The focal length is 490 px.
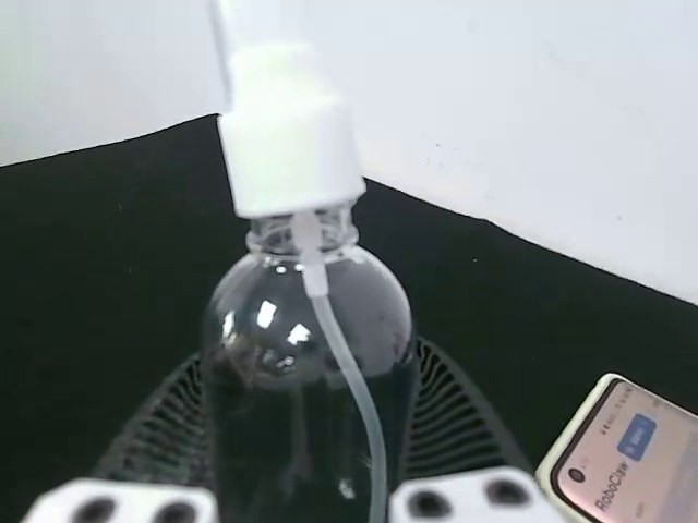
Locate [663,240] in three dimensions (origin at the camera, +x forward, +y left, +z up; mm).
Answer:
(322, -207, 10)

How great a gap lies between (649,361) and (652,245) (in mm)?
118

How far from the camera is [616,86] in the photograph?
1.024 feet

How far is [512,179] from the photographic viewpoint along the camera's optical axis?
1.236ft

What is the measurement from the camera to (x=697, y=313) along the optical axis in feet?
0.91

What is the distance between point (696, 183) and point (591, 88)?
8.6 cm

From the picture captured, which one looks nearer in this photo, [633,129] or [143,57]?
[633,129]

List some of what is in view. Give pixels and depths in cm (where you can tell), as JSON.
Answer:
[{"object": "clear bottle", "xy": [263, 316]}, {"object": "phone", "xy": [627, 447], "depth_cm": 18.2}]

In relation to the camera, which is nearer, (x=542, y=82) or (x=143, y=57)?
(x=542, y=82)

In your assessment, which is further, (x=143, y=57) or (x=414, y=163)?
(x=143, y=57)

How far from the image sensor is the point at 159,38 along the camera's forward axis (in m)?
0.55

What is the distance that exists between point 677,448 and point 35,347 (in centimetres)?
26.2

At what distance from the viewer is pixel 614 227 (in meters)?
0.34

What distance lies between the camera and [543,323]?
10.35 inches

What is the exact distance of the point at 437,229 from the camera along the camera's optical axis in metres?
0.35

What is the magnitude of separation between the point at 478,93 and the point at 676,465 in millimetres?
275

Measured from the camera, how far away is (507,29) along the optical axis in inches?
13.28

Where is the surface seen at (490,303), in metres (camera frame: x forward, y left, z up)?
(0.276, -0.082, -0.027)
